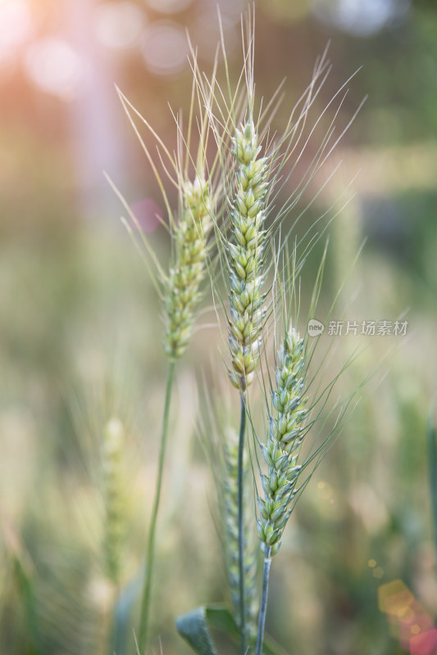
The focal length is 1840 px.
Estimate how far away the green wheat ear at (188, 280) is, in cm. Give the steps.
Endpoints: (202, 178), (170, 358)
Actual span ≈ 6.3 cm
Span in the image = √((202 − 170)² + (358 − 178)²) = 183 px
Depth = focal length × actual span / span in the image = 1840 × 6.3 / 183 = 63.3 cm
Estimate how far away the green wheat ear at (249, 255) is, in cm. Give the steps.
Endpoints: (251, 121), (243, 393)
Actual span ≈ 8.8 cm
Span in the image = √((251 − 243)² + (393 − 121)²) = 272 px
Depth = focal length × actual span / span in the image = 1840 × 8.8 / 272 = 59.5 cm
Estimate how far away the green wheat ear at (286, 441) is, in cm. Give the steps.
Endpoints: (296, 330), (270, 555)
Actual span ≈ 7.3 cm
Span in the image = √((296 − 270)² + (555 − 330)²) = 226 px
Depth = focal length × actual span / span in the image = 1840 × 7.3 / 226 = 59.4 cm
